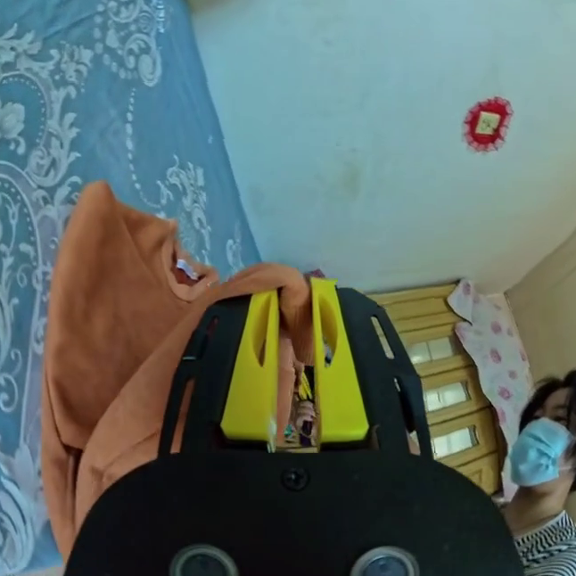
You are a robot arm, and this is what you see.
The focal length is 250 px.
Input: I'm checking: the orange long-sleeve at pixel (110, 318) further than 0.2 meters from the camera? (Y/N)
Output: Y
